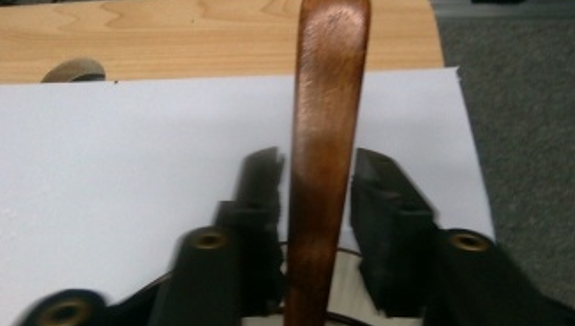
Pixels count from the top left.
How far apart are pixel (209, 113) and pixel (477, 159) in real space, point to point?
a: 10.0 cm
b: 14.4 cm
b: 14.4 cm
Guess how far the long brown wooden spoon handle seen at (327, 129) is from the lens.
a: 4.3 cm
b: 7.7 cm
b: 7.7 cm
Note to self: check how much farther pixel (480, 50) is from the camera than pixel (309, 305).
a: 96.7 cm
b: 56.7 cm
a: 96.7 cm
